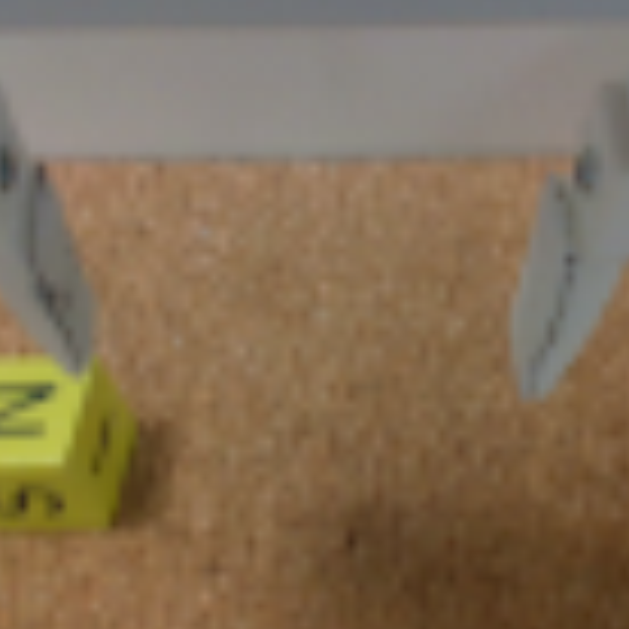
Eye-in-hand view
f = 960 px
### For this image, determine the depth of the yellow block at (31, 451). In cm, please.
23.4 centimetres

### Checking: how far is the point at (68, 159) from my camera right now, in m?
0.358 metres

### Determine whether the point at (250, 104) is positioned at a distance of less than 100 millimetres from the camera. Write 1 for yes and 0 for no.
0

